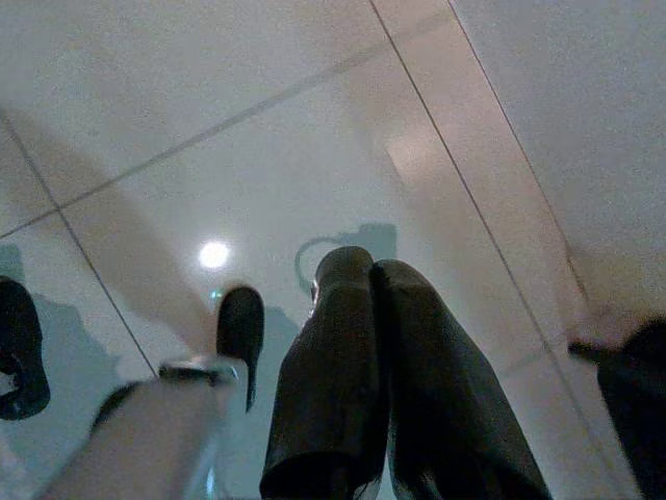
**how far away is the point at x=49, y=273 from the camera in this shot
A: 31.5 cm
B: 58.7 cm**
B

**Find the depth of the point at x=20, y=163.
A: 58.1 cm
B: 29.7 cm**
A

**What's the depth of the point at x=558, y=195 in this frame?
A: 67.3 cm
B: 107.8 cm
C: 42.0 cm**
A

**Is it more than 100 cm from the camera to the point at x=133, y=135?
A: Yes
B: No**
B

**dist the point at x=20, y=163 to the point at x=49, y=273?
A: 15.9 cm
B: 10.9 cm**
A

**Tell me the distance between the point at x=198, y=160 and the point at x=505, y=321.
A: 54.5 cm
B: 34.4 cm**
A

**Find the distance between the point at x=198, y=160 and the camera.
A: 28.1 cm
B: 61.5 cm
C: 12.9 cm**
B

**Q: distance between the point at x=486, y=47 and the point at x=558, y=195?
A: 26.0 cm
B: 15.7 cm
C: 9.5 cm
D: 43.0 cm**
A

